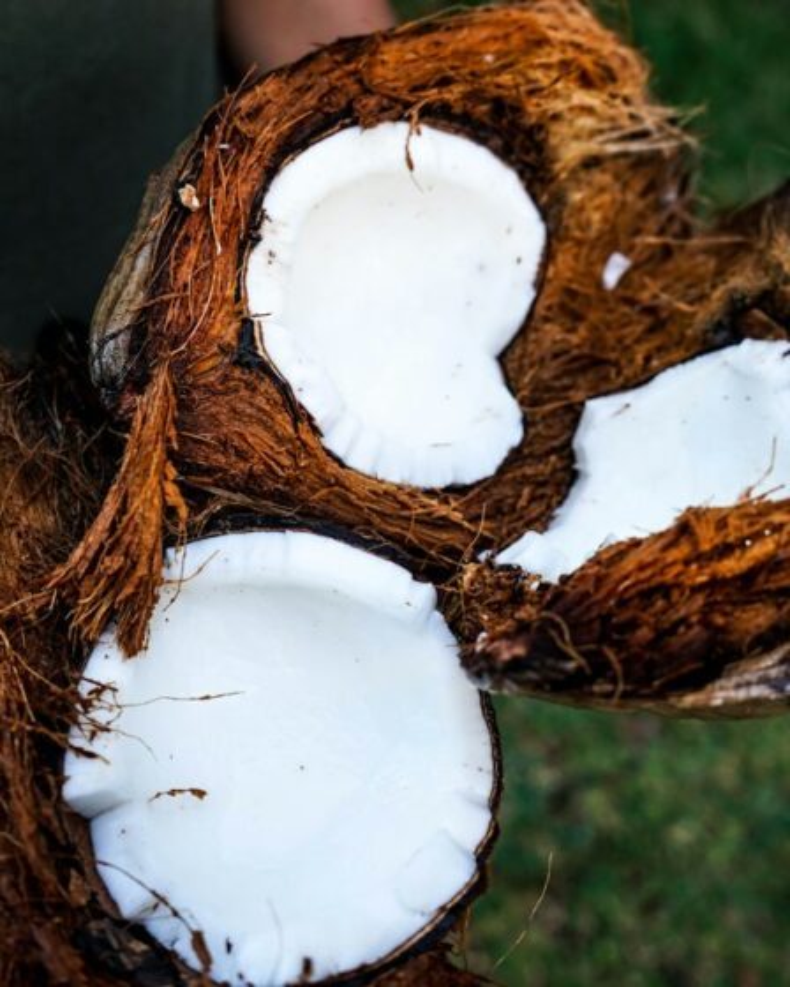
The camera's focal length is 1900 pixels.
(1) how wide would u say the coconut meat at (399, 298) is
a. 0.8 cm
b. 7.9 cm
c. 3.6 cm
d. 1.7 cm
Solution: b. 7.9 cm
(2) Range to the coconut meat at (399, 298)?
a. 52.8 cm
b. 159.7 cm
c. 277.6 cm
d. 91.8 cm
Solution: a. 52.8 cm
